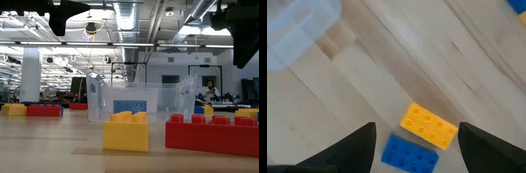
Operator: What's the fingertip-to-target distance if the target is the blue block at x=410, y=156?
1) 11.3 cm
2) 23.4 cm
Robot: 1) 11.3 cm
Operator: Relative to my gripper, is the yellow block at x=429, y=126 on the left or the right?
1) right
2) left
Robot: 1) right
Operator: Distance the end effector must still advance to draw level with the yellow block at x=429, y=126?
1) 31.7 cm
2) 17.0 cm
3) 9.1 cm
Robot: 3) 9.1 cm
